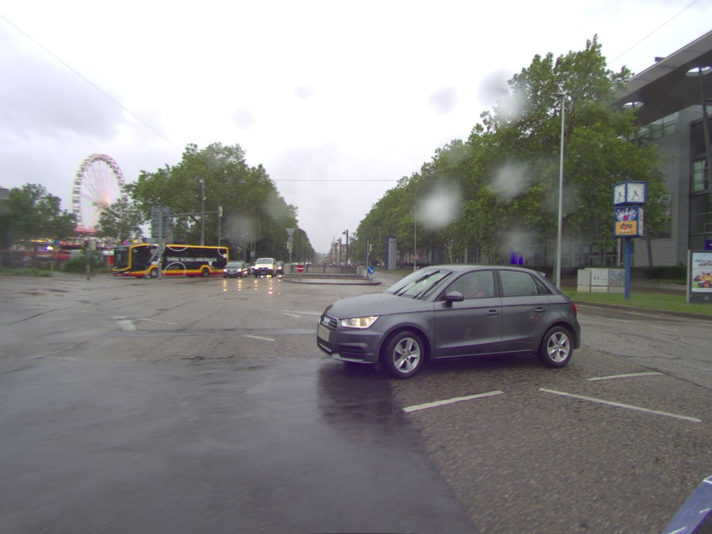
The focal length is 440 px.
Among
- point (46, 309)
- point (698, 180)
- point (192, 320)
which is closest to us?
point (192, 320)

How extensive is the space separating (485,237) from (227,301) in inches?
1014

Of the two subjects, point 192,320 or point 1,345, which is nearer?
point 1,345

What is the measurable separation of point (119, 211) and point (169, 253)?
29.3 ft

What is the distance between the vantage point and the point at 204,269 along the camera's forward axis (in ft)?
155

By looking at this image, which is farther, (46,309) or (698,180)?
(698,180)

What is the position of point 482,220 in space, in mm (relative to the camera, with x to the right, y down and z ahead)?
(10848, -3839, 37728)

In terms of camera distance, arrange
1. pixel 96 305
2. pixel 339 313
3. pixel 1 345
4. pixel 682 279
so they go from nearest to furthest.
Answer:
pixel 339 313 → pixel 1 345 → pixel 96 305 → pixel 682 279

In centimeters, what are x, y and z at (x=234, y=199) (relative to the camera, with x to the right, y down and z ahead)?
(-1777, -964, 6520)

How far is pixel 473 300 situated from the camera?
5737 mm

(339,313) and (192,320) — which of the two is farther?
(192,320)

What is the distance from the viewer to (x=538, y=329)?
6.10m

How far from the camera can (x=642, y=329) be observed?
10.5 metres

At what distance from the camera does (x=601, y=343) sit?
322 inches

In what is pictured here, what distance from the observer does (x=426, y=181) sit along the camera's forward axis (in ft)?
195

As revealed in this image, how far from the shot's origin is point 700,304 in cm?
1784

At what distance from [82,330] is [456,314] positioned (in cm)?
734

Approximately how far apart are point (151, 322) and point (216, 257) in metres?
40.8

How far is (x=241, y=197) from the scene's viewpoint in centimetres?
5794

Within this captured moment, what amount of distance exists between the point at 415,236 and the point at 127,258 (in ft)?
113

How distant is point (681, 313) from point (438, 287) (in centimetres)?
1550

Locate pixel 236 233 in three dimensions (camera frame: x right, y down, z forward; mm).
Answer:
(-19597, -5255, 73079)

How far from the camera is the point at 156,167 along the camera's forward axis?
5201 centimetres
